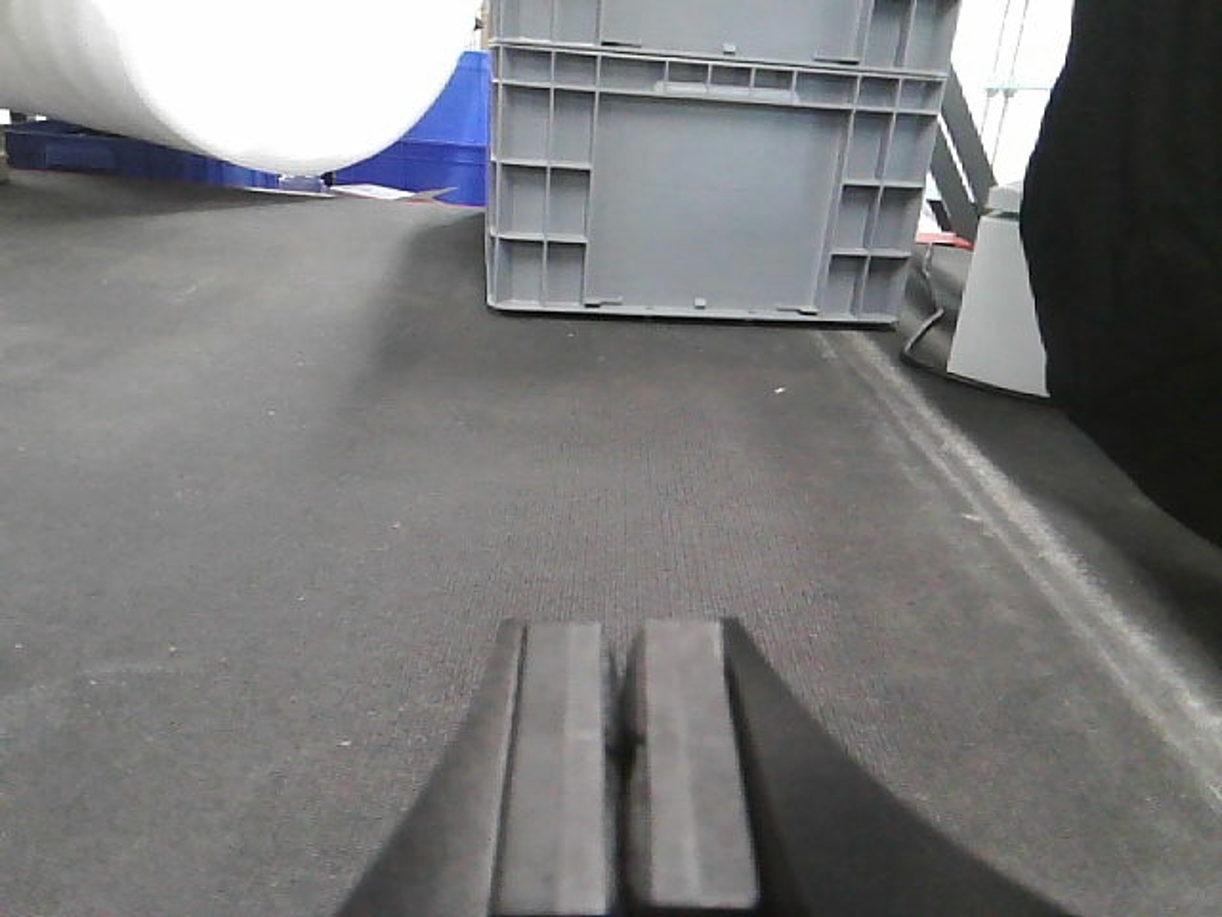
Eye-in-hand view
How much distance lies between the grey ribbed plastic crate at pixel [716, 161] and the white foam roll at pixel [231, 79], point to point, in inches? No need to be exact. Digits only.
27
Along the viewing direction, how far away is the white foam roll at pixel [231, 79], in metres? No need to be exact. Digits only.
1.17
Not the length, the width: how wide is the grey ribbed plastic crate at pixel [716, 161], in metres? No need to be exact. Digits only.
0.22
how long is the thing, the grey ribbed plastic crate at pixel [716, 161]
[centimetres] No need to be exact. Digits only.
38
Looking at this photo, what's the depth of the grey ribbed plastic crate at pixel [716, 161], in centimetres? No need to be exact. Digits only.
84
